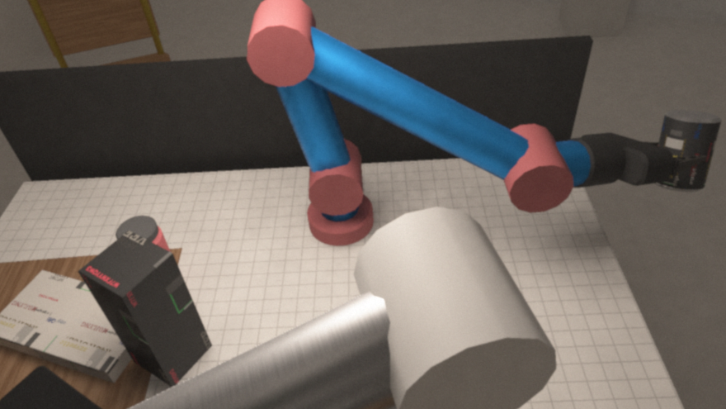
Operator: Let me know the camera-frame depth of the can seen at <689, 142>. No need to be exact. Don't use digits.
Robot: Eighty-two centimetres
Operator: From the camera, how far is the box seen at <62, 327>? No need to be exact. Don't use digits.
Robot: Seventy-seven centimetres
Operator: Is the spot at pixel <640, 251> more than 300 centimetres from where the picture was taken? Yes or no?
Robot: No
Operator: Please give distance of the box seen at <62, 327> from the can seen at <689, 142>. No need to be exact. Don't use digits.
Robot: Ninety-two centimetres
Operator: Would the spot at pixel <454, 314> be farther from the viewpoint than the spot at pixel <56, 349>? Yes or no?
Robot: No
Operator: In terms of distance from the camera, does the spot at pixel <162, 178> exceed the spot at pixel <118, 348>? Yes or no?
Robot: Yes
